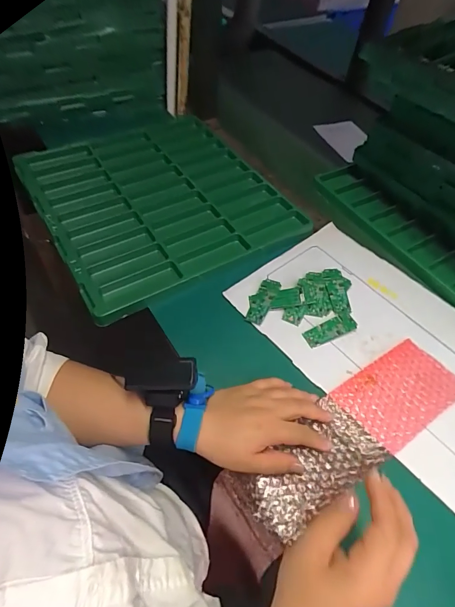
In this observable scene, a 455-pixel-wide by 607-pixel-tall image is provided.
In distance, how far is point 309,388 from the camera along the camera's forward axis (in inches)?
17.20

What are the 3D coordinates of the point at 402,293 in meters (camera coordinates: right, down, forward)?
(0.252, -0.014, 0.526)

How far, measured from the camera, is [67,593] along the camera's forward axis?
217mm

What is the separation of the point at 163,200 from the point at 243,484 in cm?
45.3

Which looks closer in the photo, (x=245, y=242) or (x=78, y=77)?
(x=245, y=242)

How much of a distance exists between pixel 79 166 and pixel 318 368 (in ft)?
1.77

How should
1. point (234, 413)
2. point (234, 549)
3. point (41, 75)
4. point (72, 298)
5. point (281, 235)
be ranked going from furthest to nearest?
point (72, 298) → point (41, 75) → point (281, 235) → point (234, 549) → point (234, 413)

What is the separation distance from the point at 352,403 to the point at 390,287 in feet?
0.65

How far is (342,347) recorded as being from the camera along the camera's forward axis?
18.59 inches

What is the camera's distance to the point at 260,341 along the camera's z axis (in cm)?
47.4

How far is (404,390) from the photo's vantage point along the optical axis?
0.44 metres

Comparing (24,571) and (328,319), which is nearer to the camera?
(24,571)

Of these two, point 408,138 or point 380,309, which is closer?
point 380,309

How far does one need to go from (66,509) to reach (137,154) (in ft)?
2.11

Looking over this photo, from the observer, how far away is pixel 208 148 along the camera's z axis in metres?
0.71

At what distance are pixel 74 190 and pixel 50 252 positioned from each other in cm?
65.9

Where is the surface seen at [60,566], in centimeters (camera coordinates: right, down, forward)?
(-10.1, 15.8, 22.0)

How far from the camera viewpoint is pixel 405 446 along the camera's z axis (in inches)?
15.62

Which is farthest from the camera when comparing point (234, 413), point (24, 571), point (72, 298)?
point (72, 298)

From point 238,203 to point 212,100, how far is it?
542 mm

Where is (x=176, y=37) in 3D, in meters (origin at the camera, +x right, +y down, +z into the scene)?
(-0.098, -0.511, 0.704)

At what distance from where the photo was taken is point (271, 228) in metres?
0.58

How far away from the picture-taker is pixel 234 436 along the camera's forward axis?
1.190ft
